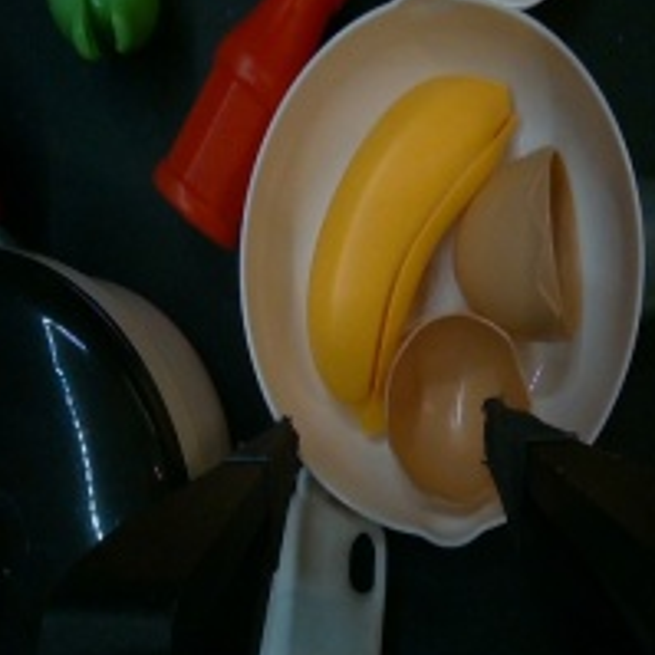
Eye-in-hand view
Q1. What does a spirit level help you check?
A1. Whether a surface is level or plumb

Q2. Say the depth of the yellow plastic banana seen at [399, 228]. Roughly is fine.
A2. 6 inches

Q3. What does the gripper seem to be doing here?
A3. Reaching over a pan of toy food

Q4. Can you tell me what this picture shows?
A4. A gripper's dark jaws hover over a pale pan holding a toy banana and two hollow brown shell pieces, with a red bottle and a dark-topped round object nearby.

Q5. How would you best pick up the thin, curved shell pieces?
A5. Gently pinch the rim

